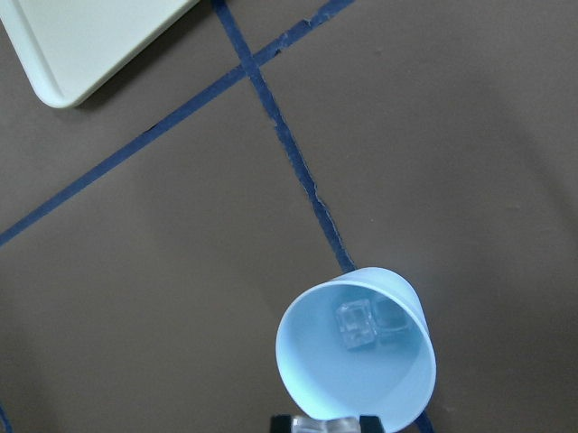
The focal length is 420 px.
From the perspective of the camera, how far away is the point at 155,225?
0.334 m

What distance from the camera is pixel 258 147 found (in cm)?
29.6

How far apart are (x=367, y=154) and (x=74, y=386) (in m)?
0.336

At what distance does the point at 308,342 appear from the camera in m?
0.234

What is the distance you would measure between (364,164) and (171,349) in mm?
215

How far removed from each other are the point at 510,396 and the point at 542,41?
208 mm

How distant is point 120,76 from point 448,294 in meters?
0.292

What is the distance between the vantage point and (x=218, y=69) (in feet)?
0.989

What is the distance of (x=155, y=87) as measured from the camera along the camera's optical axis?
0.322 meters

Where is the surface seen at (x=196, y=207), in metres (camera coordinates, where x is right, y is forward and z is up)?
(-0.072, 0.319, 0.006)

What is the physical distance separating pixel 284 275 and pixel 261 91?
0.131 meters

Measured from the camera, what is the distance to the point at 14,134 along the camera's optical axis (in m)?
0.380

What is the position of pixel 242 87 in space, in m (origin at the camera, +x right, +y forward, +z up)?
(-0.034, 0.296, 0.091)

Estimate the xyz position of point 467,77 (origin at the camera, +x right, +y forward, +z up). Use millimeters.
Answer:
(104, 246, 81)

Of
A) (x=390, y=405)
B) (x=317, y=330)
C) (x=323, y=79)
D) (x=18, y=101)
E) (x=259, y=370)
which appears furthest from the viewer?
(x=18, y=101)

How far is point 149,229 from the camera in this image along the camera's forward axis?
1.103ft

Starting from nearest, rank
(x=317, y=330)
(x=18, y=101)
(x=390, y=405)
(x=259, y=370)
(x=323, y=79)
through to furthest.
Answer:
(x=390, y=405) < (x=317, y=330) < (x=323, y=79) < (x=259, y=370) < (x=18, y=101)

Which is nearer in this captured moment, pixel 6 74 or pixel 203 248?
pixel 203 248

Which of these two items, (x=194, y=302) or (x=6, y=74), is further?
(x=6, y=74)

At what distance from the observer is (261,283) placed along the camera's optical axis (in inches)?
12.02

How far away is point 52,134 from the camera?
36.3cm

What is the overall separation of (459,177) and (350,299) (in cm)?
10.0
